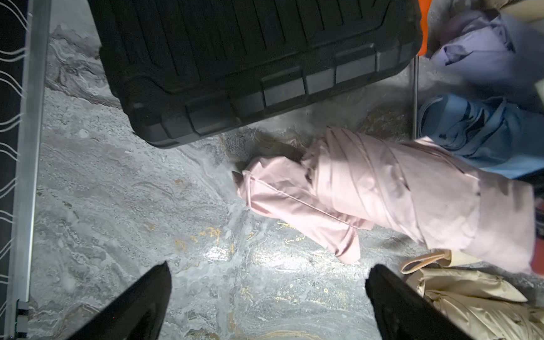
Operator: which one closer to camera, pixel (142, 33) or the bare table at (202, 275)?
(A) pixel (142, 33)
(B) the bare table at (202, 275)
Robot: A
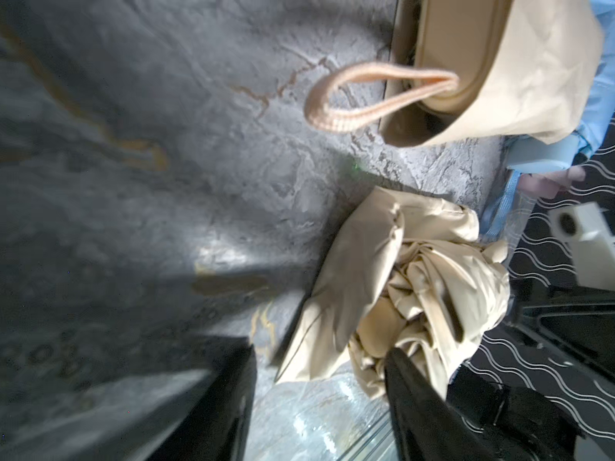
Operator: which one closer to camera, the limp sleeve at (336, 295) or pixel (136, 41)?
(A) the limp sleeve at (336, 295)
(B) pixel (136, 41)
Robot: B
